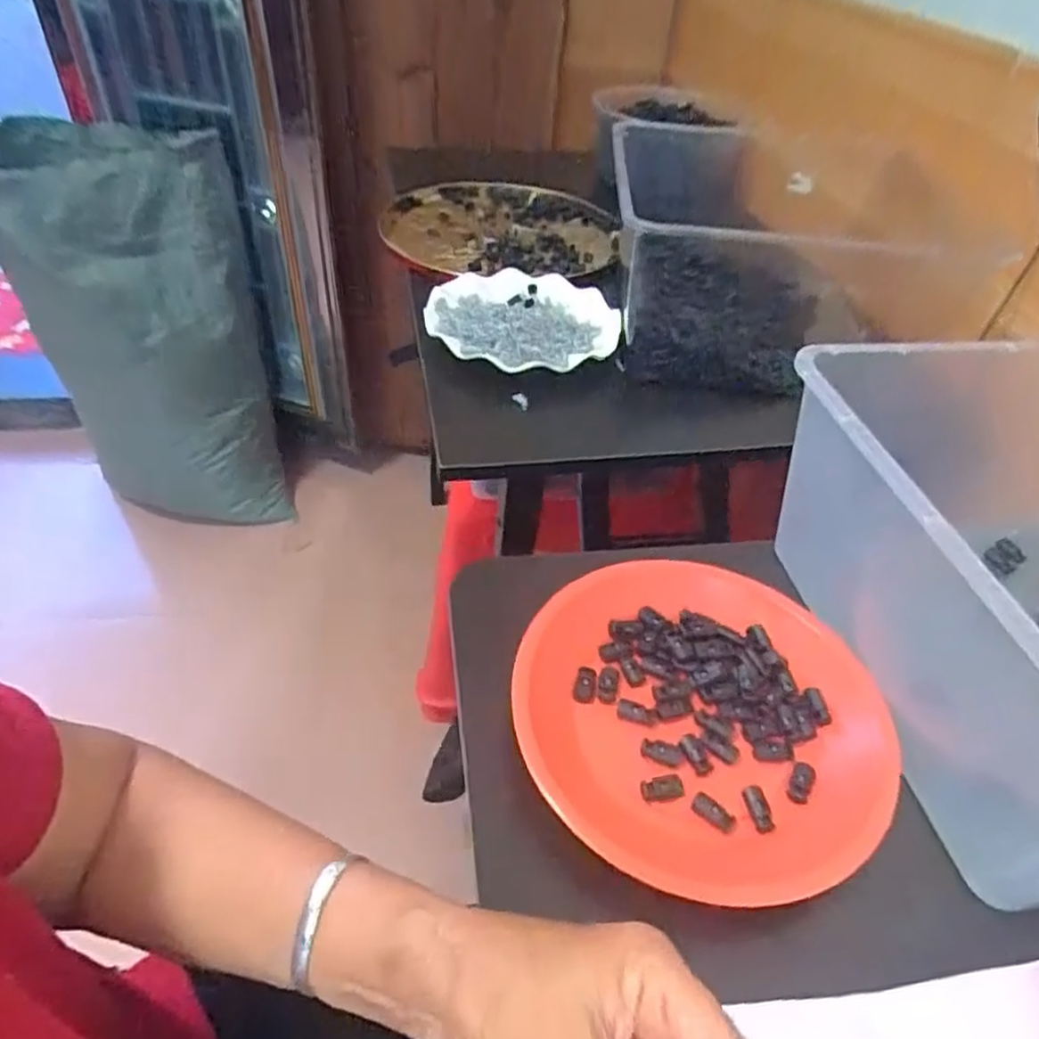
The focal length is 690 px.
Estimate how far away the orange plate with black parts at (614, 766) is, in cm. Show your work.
Opposite edges: (513, 732), (896, 732)
Real size: about 20.7 cm
Size in the image = 896 - 513 = 383 px
Distance = focal length * real size / size in the image = 690 * 20.7 / 383 = 37.3 cm
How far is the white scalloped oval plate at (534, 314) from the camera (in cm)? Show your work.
Opposite edges: (423, 320), (621, 320)
Real size: about 19.3 cm
Size in the image = 621 - 423 = 198 px
Distance = focal length * real size / size in the image = 690 * 19.3 / 198 = 67.3 cm
